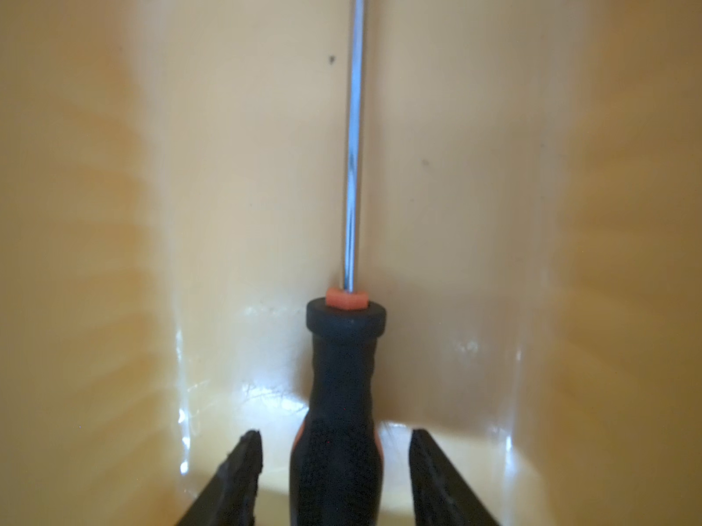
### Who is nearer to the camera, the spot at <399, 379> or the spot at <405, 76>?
Should be the spot at <405, 76>.

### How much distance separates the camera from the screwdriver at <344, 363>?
9.2 cm from the camera.

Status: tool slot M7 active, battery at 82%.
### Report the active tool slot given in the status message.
The active tool slot is M7.

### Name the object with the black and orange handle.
A screwdriver.

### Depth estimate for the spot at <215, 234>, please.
That's 11.4 cm.

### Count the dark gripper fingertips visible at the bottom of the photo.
There are two gripper fingertips.

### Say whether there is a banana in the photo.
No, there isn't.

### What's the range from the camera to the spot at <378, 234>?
Approximately 11.0 cm.

